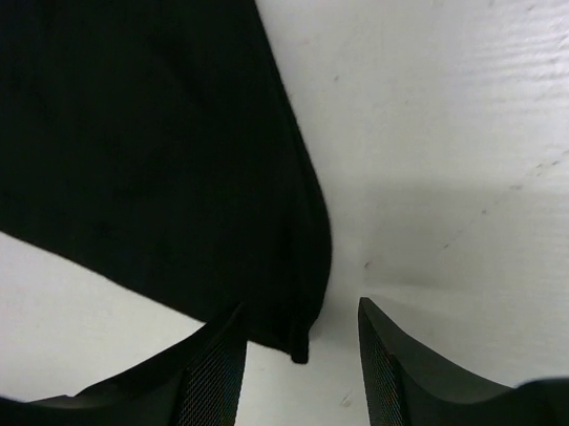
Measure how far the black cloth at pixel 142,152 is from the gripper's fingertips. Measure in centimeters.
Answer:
I estimate 11.0 cm.
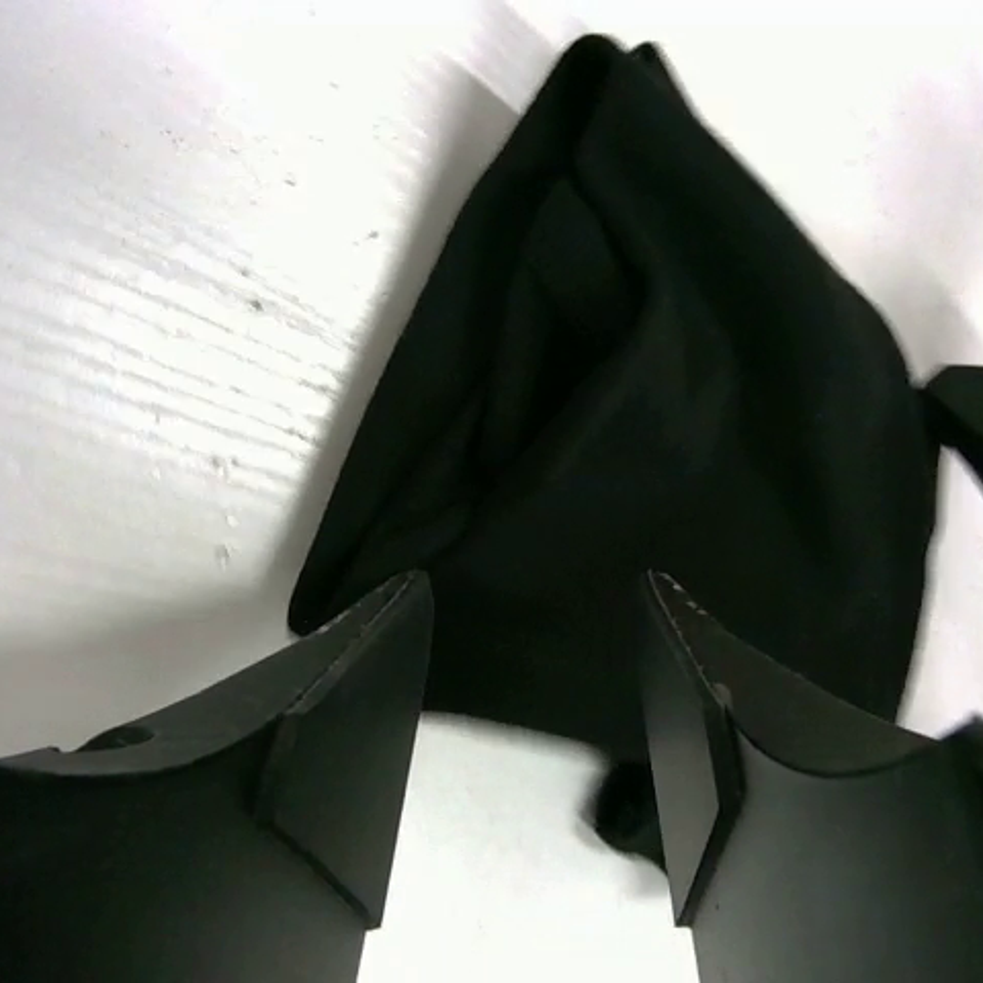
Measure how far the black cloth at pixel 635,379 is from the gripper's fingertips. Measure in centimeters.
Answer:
I estimate 6.6 cm.
